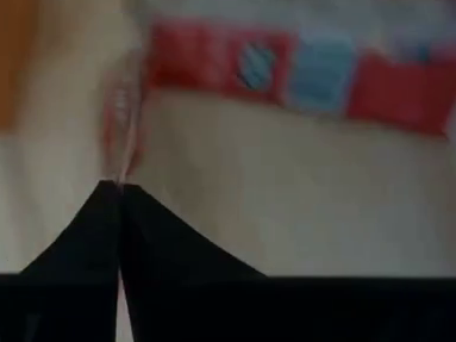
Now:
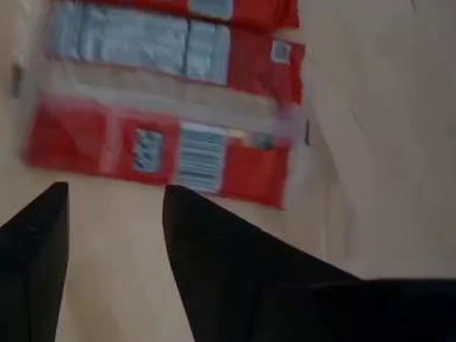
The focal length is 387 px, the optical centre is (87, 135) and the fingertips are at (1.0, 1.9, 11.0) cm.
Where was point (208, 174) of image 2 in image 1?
[328, 94]
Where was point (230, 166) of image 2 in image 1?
[359, 84]
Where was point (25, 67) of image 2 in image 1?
out of view
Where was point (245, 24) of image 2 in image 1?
out of view
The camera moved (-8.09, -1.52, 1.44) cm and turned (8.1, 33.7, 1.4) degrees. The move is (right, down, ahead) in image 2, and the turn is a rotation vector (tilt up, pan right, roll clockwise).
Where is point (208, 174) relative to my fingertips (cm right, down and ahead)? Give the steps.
Same point in image 1: (328, 94)
Lens distortion: small
Corrected for the turn = (328, 94) rotated by (-8.1, -33.7, -1.4) degrees = (74, 150)
Shift in x = 74 - 208 = -134 px
Pixels from centre = 74 - 87 = -13 px
Depth = (focal length · move right - pixels from centre · move ahead) / shift = (387 · (-8.09) - (-13) · 1.44) / (-134) = (-3130.83 - (-18.72)) / (-134) = -3112.11 / (-134) = 23.2 cm
Right of the camera = (x - centre x) · depth / focal length = (208 - 87) · 23.2 / 387 = 7.3 cm
Down from the camera = (y - centre y) · depth / focal length = (174 - 135) · 23.2 / 387 = 2.3 cm
From the fingertips = (right, down, depth) - fingertips = (7.3, 2.3, 23.2) - (1.0, 1.9, 11.0) = (6.3, 0.4, 12.2) cm
Between the fingers? no
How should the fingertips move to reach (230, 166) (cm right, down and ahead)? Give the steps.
Same point in image 1: (359, 84)
Lens distortion: small
Corrected for the turn = (359, 84) rotated by (-8.1, -33.7, -1.4) degrees = (95, 142)
Shift in x = 95 - 230 = -135 px
Pixels from centre = 95 - 87 = 8 px
Depth = (focal length · move right - pixels from centre · move ahead) / shift = (387 · (-8.09) - 8 · 1.44) / (-135) = (-3130.83 - 11.52) / (-135) = -3142.35 / (-135) = 23.3 cm
Right of the camera = (x - centre x) · depth / focal length = (230 - 87) · 23.3 / 387 = 8.6 cm
Down from the camera = (y - centre y) · depth / focal length = (166 - 135) · 23.3 / 387 = 1.9 cm
From the fingertips = (right, down, depth) - fingertips = (8.6, 1.9, 23.3) - (1.0, 1.9, 11.0) = (7.6, 0.0, 12.3) cm
Between the fingers? no
